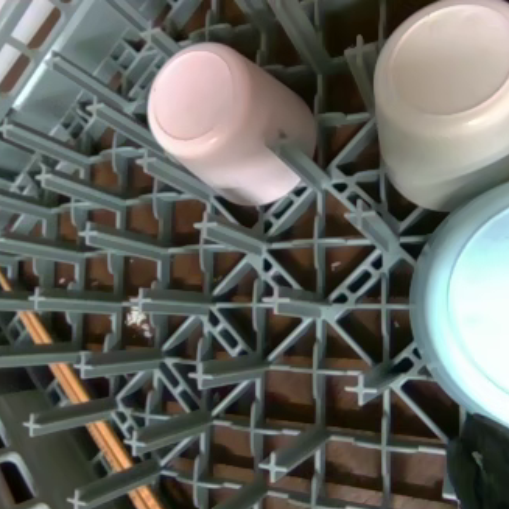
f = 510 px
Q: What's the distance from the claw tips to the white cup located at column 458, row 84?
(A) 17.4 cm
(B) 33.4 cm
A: (A)
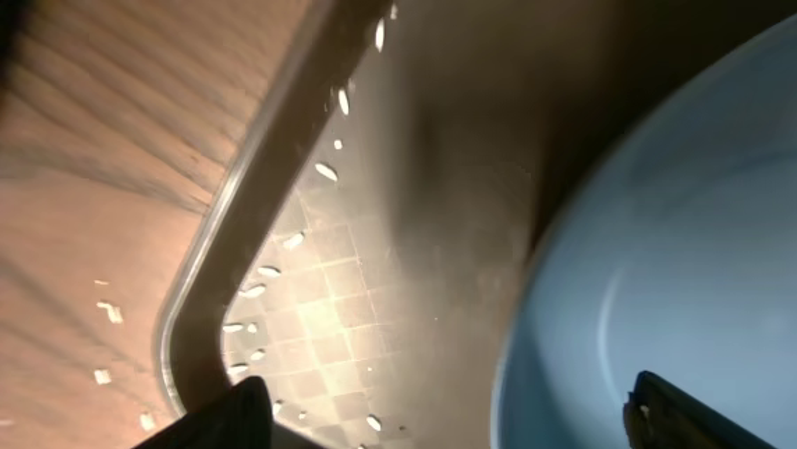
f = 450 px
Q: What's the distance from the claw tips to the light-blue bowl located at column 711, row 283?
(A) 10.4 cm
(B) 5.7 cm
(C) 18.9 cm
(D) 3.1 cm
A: (A)
